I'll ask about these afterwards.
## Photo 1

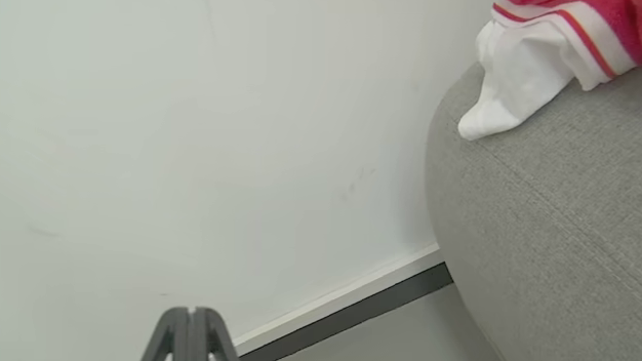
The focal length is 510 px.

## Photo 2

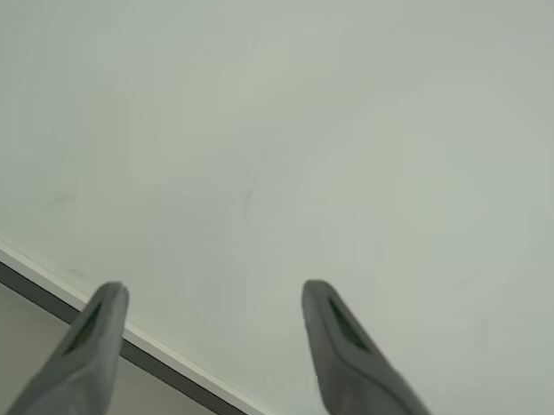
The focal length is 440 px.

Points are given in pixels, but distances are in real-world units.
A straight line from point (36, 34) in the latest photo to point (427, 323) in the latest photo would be 27.1 inches long.
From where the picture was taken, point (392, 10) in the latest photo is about 20.7 inches away.
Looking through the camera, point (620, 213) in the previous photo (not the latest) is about 10.8 inches away.
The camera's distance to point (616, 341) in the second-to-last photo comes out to 10.0 inches.
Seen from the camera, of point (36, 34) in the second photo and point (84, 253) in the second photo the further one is point (84, 253) in the second photo.
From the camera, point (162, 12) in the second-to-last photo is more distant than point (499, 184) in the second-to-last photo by 6.2 inches.
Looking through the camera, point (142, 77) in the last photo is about 21.1 inches away.
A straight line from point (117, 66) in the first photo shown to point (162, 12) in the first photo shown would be 2.8 inches long.
